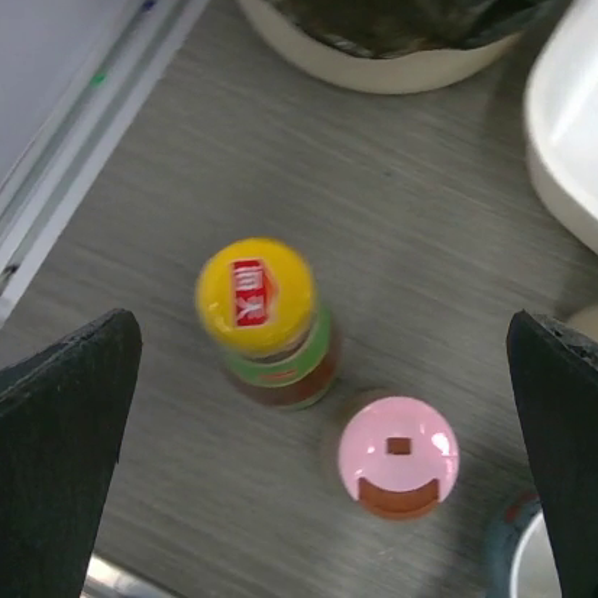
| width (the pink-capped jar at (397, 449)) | 47 mm. |
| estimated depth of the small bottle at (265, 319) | 171 mm. |
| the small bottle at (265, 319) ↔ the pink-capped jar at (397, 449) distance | 100 mm. |
